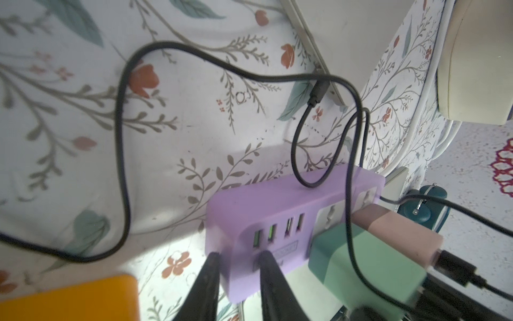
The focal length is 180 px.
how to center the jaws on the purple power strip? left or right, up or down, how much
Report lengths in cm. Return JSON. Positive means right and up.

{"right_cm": 1.7, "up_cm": 2.3}

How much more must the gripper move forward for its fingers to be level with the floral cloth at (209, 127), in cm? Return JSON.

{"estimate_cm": 2.3}

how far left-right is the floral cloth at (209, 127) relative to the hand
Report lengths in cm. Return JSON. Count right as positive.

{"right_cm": -1.7}

